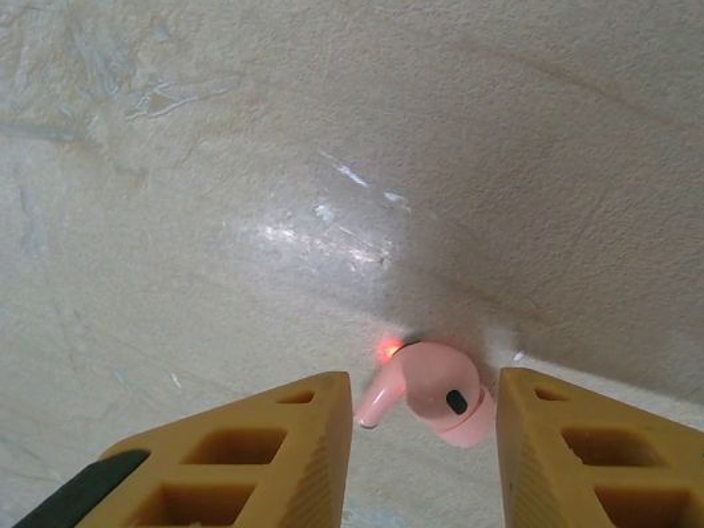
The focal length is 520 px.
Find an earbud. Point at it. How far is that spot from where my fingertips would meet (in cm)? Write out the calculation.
Where the fingertips would meet: pixel (425, 394), depth ≈ 9.4 cm
Earbud: pixel (432, 389), depth ≈ 9.9 cm
Ahead = object depth - fingertip depth = 9.9 - 9.4 = 0.5 cm
Right of the fingertips ≈ 0.1 cm
Down from the fingertips ≈ 0.1 cm
Straight-line distance = √(ahead² + right² + down²) = √(0.5² + 0.1² + 0.1²) = 0.5 cm
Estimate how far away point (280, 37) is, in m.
0.098
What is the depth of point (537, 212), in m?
0.094
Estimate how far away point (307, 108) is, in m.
0.101
